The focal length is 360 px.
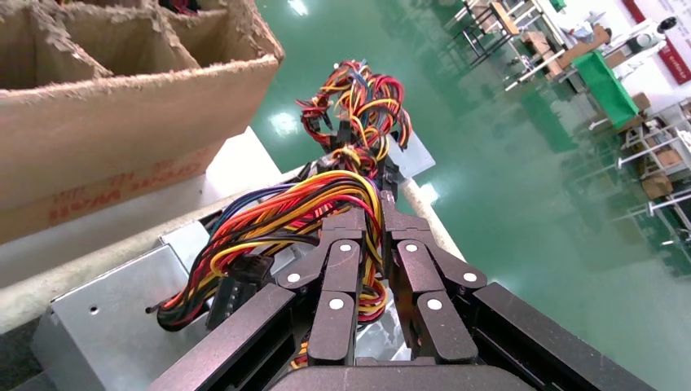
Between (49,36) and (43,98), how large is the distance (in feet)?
0.296

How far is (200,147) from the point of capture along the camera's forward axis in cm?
43.9

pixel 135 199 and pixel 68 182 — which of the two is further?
pixel 135 199

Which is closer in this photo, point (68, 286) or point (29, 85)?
point (68, 286)

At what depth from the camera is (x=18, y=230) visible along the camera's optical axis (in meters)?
0.365

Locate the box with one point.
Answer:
(122, 138)

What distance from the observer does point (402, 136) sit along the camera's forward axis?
1.493ft

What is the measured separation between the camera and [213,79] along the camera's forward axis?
0.332m

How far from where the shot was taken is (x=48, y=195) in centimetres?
32.9

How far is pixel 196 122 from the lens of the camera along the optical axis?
1.243 ft

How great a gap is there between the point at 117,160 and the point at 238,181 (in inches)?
8.84

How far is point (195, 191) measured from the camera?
0.519 meters

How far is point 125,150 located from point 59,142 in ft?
0.228

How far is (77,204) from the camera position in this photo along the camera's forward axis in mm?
387

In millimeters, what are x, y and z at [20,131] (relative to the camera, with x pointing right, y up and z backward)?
(-225, 47, -241)

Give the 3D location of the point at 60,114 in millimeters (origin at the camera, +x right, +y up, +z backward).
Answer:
(-205, 61, -250)

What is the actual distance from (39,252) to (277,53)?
344mm

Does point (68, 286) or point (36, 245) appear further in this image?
point (36, 245)
